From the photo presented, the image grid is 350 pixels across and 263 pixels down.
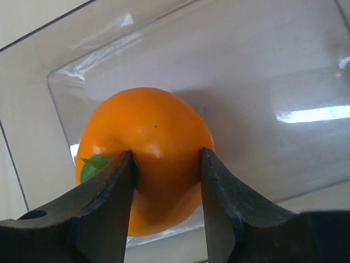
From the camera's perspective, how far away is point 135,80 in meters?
0.227

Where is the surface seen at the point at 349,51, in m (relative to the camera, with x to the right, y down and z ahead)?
(0.113, -0.051, 0.191)

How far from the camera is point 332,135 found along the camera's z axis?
0.195 meters

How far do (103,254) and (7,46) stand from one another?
234 mm

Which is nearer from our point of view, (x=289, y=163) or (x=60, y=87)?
(x=289, y=163)

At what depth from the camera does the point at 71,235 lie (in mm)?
61

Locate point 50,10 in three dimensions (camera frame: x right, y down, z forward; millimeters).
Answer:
(-102, -99, 244)

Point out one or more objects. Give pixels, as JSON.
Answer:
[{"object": "clear box", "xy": [276, 62]}, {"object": "green cap", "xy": [93, 167]}]

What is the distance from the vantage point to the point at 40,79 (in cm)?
24.8

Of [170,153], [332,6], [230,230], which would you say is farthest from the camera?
[332,6]

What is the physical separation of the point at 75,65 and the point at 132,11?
2.44 inches

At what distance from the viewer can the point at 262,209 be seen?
7.7 cm

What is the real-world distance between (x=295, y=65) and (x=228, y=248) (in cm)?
16.4

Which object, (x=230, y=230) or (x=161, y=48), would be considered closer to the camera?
(x=230, y=230)

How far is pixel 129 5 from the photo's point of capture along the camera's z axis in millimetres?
225

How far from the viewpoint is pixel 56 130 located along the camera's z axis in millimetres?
246

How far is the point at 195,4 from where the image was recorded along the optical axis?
214mm

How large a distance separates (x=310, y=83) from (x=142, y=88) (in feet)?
0.374
